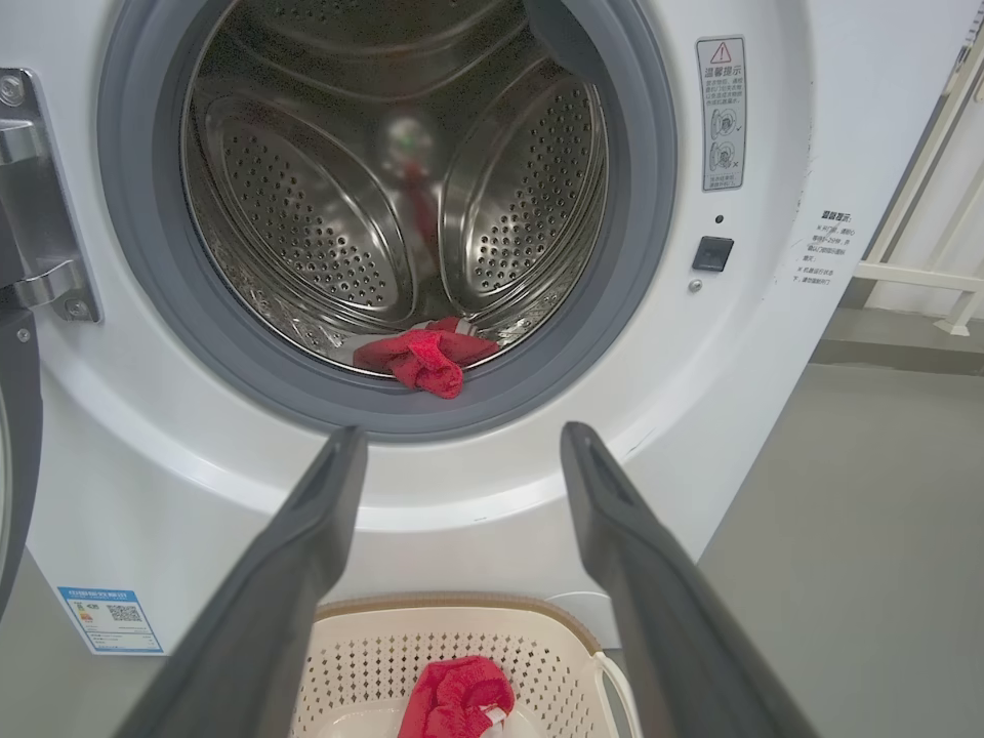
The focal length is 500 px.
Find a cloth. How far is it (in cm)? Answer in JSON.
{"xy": [459, 703], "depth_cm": 47.4}
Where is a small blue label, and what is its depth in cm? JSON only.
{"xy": [109, 616], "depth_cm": 45.9}
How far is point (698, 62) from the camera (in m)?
0.27
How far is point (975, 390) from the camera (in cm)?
129.1
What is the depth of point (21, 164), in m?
0.25
